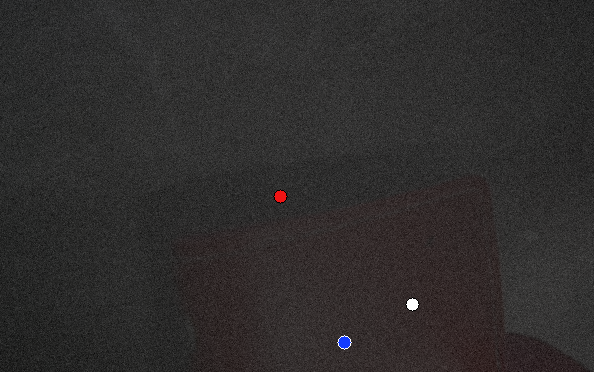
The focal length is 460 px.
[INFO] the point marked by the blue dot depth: 9.3 cm
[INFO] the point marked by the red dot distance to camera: 10.7 cm
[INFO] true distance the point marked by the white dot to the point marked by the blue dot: 1.8 cm
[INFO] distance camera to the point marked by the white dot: 10.0 cm
